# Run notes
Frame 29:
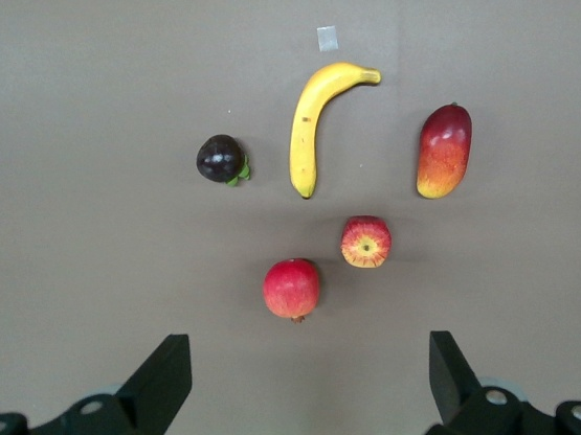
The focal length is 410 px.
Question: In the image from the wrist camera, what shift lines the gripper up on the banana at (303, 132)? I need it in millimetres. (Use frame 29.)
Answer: Left: 34 millimeters, up: 103 millimeters.

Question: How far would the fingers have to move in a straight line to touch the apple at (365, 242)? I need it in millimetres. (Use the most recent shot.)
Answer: 354 millimeters.

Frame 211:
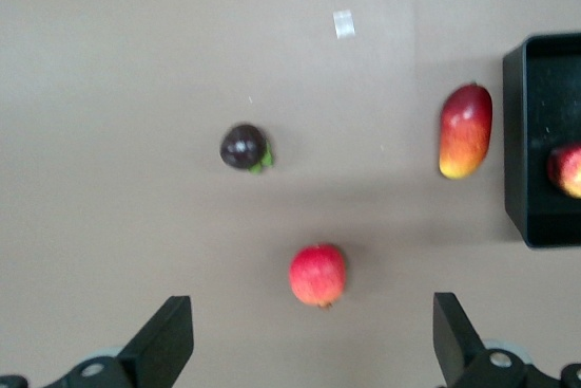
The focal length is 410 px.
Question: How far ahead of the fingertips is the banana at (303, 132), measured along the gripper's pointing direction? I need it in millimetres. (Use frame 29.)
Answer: 363 millimeters.

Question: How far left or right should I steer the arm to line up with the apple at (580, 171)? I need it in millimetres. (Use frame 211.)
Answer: Right: 300 millimeters.

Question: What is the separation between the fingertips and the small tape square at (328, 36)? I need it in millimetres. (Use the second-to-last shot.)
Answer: 447 millimeters.

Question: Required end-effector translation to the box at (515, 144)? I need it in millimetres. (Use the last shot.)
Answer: Right: 221 millimeters, up: 38 millimeters, forward: 335 millimeters.

